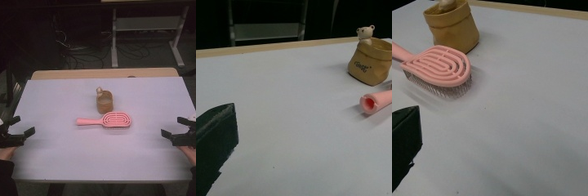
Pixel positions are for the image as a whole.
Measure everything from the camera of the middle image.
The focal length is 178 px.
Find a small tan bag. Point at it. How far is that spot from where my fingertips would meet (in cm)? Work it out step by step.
Where the fingertips would meet: pixel (322, 109), depth ≈ 11.4 cm
Small tan bag: pixel (373, 60), depth ≈ 33.5 cm
Forward = object depth − fingertip depth = 33.5 − 11.4 = 22.1 cm
Right of the fingertips ≈ 11.5 cm
Down from the fingertips ≈ -7.8 cm
Total distance = √(forward² + right² + down²) = √(22.1² + 11.5² + (-7.8)²) = 26.1 cm
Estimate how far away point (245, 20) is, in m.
1.609
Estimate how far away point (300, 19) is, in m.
1.920
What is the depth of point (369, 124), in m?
0.266
